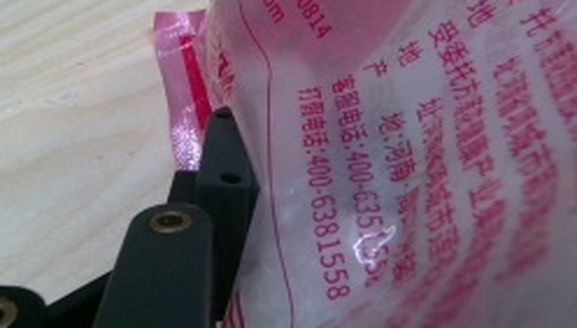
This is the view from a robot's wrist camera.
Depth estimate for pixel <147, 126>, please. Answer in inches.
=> 5.9
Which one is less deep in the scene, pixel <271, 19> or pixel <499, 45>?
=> pixel <499, 45>
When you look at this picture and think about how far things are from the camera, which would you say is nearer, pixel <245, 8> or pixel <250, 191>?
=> pixel <250, 191>
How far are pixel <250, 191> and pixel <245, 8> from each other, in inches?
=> 1.8
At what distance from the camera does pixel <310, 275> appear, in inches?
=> 3.4
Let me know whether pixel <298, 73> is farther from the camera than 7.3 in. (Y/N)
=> N.
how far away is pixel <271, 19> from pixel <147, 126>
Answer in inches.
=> 2.4
